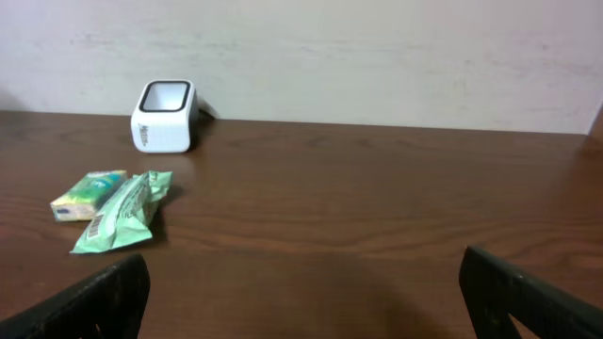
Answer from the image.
Operator: The green packet located at (118, 227): left or right of the hand?
Robot: left
Operator: Where along the depth axis is the green packet located at (118, 227), counting from the camera? Report lengths in cm.
Robot: 29.8
